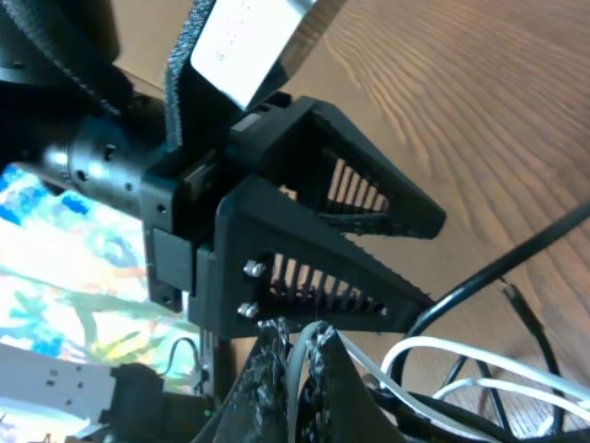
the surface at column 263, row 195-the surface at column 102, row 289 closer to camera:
surface at column 263, row 195
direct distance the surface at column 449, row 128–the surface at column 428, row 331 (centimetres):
19
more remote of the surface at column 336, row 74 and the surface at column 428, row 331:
surface at column 336, row 74
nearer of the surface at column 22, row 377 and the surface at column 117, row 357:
surface at column 22, row 377
